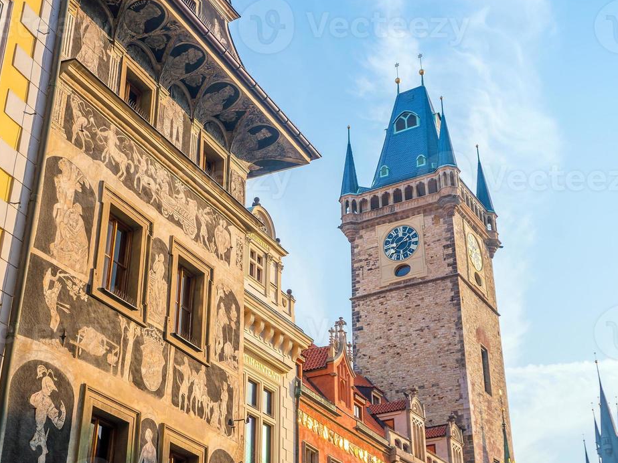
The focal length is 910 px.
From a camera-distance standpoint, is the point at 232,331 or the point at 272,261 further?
the point at 272,261

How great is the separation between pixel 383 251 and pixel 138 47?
3736 cm

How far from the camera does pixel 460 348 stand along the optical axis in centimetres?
4755

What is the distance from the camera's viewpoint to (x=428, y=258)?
50777 millimetres

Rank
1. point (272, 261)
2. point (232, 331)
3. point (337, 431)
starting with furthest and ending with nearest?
point (337, 431) → point (272, 261) → point (232, 331)

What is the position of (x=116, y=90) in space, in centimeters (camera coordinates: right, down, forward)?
(-333, -244, 1575)

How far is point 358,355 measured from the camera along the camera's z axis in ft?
167

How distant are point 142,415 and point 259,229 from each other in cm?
695

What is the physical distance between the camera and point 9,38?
12.8m

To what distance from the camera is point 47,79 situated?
1372cm

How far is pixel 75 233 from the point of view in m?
13.6

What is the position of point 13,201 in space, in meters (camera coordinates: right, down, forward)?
(-4.01, -0.41, 12.41)

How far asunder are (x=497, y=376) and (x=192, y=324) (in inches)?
1485

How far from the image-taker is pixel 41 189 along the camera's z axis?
12876 mm

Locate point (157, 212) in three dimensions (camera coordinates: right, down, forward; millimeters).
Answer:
(-2640, -333, 15867)

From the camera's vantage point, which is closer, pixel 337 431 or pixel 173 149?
pixel 173 149

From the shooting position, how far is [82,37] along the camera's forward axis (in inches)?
594

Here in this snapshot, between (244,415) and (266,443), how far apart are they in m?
2.40

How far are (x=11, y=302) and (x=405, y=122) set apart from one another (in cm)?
5046

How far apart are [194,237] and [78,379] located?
4.63m

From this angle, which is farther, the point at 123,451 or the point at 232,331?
the point at 232,331

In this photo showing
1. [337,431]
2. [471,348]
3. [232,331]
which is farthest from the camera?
[471,348]

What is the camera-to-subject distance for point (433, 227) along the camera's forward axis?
5156 centimetres
